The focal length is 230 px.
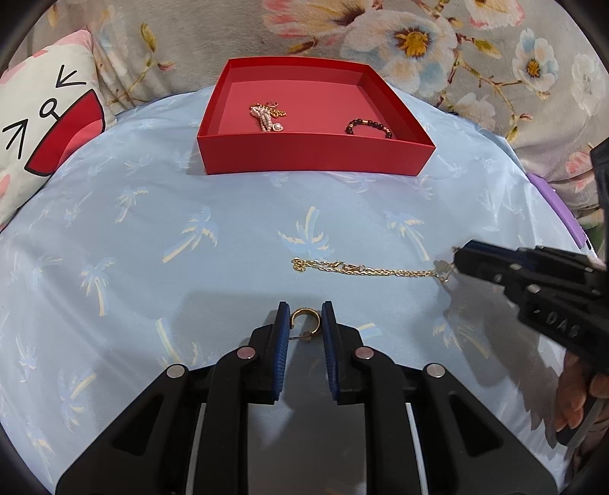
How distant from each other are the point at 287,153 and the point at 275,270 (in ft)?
0.38

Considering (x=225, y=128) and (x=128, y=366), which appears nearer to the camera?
(x=128, y=366)

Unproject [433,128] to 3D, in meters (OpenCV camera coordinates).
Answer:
(0.211, -0.195, 0.305)

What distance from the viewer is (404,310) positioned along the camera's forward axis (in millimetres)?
138

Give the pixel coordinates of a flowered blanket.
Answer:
(457, 46)

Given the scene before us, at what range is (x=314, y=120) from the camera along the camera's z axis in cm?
27.5

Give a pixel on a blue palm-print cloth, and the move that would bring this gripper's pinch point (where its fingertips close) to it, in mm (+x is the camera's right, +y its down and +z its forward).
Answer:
[190, 248], offset (-81, -34, 23)

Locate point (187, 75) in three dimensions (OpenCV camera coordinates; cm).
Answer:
(-22.3, -32.6, 31.3)

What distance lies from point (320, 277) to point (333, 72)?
14.59 inches

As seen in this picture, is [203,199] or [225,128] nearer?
[203,199]

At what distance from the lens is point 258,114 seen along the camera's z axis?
25.8 centimetres

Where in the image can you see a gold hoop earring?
(305, 322)

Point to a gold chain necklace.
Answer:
(365, 269)

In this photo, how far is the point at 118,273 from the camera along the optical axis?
0.427 feet

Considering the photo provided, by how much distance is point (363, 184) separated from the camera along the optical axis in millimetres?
221

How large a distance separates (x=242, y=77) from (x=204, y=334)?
0.39 meters

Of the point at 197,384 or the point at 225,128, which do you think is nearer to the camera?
the point at 197,384

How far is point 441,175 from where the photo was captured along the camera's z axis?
0.25 m

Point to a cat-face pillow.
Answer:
(46,126)

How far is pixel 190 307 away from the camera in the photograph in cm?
12.5

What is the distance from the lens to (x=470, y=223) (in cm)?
20.4

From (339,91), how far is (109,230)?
38.0 centimetres

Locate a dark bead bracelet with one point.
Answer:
(368, 126)
